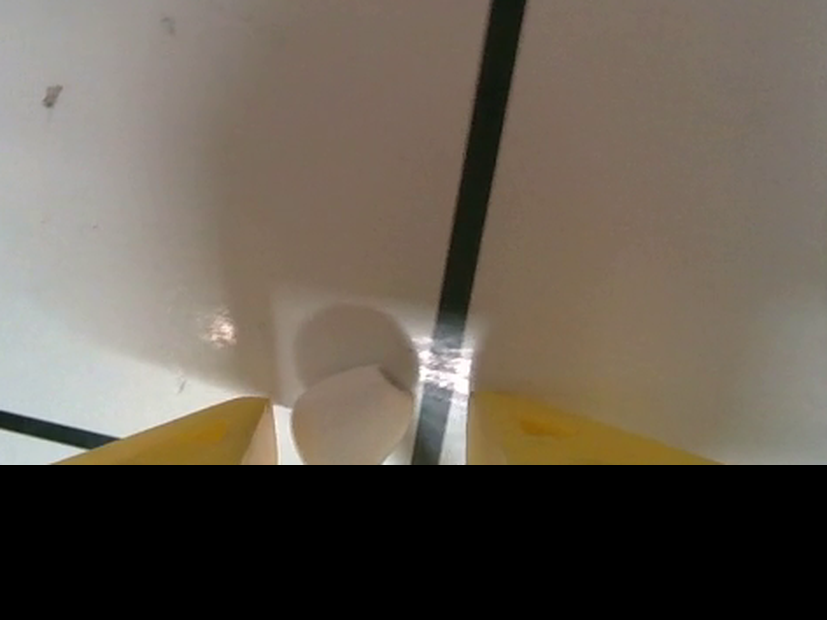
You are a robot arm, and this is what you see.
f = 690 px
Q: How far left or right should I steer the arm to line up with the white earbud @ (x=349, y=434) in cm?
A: 0.3 centimetres left
